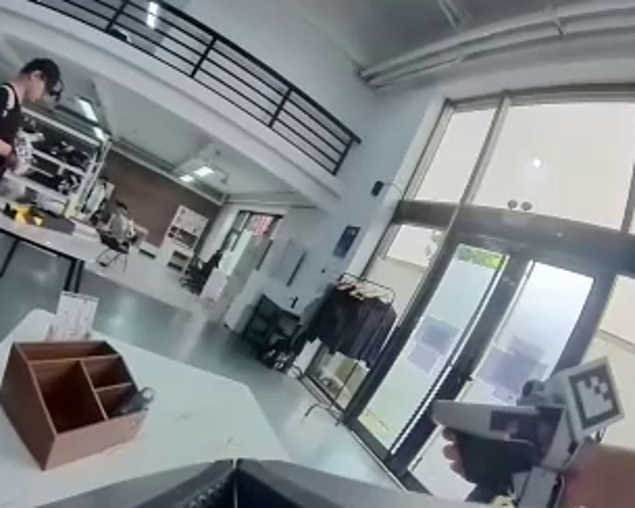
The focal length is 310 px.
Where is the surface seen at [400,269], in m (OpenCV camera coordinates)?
(1.022, 0.178, 3.982)

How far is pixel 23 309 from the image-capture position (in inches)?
66.56

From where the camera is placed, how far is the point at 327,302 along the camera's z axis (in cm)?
366.3

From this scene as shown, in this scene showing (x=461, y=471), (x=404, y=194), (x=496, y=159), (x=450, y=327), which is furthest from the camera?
(x=404, y=194)

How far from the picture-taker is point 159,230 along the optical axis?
5.627m

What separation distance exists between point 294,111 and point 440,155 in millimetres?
2141

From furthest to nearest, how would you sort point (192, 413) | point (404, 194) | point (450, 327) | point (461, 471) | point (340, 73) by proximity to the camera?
point (340, 73), point (404, 194), point (450, 327), point (192, 413), point (461, 471)

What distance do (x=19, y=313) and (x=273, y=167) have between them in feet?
11.668

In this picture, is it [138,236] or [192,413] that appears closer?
[192,413]

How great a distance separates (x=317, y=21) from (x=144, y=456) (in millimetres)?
5872

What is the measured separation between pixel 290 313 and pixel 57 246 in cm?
316.1

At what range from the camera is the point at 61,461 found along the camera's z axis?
0.907 feet

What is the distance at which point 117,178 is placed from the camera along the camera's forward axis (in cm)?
525.8

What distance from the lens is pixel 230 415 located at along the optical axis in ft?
2.380

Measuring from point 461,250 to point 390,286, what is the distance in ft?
3.073

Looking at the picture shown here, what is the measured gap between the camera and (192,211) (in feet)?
19.234

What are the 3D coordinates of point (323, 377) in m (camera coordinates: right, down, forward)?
(0.131, 1.623, 4.024)

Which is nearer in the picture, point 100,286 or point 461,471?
point 461,471

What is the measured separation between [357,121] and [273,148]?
1.725 metres

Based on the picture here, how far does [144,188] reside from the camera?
18.010 ft

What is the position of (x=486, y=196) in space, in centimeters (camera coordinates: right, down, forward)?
(188.8, -66.1, 355.9)

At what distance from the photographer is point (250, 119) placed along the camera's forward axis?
4.045 m

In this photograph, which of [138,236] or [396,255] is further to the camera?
[138,236]
